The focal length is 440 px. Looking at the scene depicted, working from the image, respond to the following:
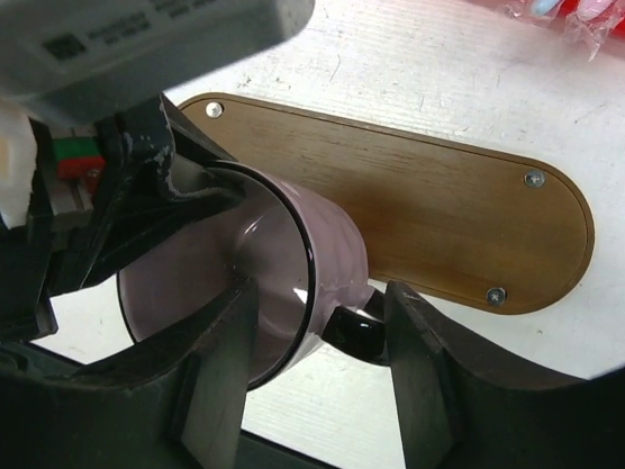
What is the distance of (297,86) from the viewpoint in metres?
0.332

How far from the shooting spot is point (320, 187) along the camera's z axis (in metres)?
0.303

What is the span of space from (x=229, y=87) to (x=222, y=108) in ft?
0.121

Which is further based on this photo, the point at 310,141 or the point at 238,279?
the point at 310,141

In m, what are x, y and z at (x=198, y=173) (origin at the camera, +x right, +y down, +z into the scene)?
(-0.039, -0.021, 0.155)

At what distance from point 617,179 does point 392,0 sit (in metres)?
0.196

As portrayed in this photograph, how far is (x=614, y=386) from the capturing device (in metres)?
0.036

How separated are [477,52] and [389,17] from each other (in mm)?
67

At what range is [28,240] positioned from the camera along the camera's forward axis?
87mm

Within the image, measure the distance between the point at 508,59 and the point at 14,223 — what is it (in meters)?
0.306

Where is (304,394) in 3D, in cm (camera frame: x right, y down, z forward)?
(-0.6, 12.3, 34.1)

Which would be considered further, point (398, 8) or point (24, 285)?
point (398, 8)

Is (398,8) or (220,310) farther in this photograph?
(398,8)

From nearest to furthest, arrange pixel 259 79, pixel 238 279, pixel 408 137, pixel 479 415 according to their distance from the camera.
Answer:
pixel 479 415
pixel 238 279
pixel 408 137
pixel 259 79

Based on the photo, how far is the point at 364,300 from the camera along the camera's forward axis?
0.207m

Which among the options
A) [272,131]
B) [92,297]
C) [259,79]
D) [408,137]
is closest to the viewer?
[408,137]

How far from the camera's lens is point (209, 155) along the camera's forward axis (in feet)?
0.567

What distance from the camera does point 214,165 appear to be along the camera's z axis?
170mm

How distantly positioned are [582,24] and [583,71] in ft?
0.210

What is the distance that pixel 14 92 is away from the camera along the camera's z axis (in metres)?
0.058

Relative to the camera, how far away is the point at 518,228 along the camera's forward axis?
0.892 ft

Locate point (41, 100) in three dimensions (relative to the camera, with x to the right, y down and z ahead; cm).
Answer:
(-3.7, -1.8, 6.1)
